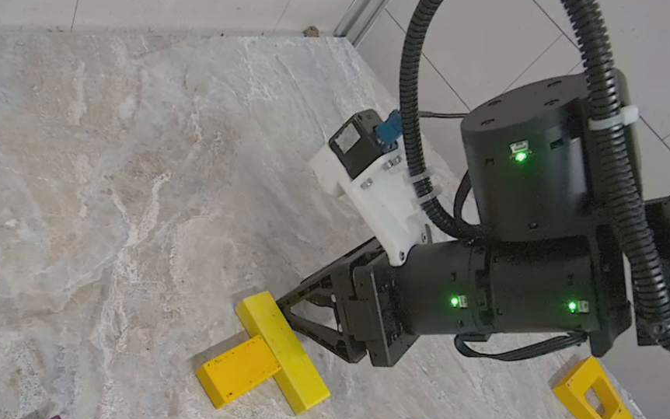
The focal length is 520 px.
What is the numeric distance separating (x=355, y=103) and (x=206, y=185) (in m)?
0.308

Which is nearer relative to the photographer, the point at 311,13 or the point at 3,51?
the point at 3,51

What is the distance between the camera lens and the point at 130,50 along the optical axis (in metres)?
0.486

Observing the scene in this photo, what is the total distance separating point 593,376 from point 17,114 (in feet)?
2.038

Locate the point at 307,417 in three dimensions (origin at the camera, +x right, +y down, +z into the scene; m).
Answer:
(-0.020, 0.139, 0.360)

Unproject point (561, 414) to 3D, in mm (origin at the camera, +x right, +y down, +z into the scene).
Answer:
(222, 199, 572)

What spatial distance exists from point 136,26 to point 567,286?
45.7cm

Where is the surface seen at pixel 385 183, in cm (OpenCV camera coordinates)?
(2.7, -1.2, 36.0)

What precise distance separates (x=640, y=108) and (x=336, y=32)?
0.380 m

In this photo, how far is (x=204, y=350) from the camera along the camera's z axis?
0.338m

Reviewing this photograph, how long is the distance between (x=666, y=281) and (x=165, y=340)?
0.856 ft

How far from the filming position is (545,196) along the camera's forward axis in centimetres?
28.3

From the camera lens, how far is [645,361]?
2.364ft

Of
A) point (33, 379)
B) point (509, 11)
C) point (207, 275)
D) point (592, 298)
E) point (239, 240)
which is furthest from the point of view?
point (509, 11)

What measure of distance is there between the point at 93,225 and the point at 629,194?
0.297 m

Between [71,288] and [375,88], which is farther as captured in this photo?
[375,88]

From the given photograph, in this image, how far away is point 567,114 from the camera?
0.906 ft

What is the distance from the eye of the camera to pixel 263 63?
62.4 centimetres

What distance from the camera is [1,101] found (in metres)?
0.357

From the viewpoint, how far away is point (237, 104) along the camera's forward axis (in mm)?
543

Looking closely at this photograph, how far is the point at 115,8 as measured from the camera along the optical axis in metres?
0.510

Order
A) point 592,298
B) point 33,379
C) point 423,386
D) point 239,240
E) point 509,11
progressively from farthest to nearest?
1. point 509,11
2. point 423,386
3. point 239,240
4. point 592,298
5. point 33,379
